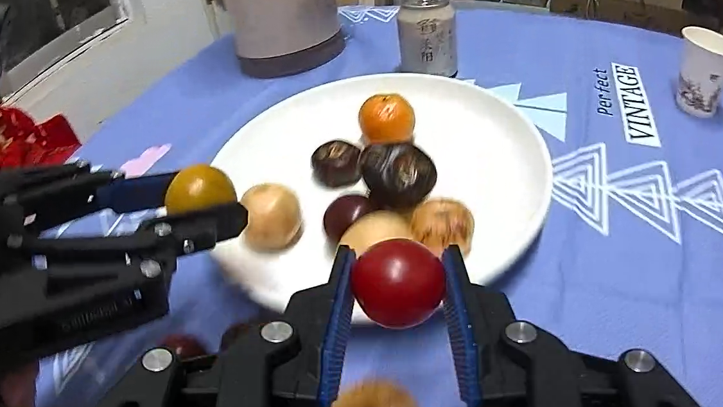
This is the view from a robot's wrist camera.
**Question:** Poking the red tomato at <397, 278> so it drifts toward the paper cup at <711, 54>: left or right side, as the camera sees it?
**Answer:** left

**Question:** Reading this photo right to left, which comes first, the red tomato at <397, 278> or the paper cup at <711, 54>?
**Answer:** the paper cup

**Question:** With equal real widths, which would appear wider in the image: the paper cup at <711, 54> or the red tomato at <397, 278>?
**Answer:** the red tomato

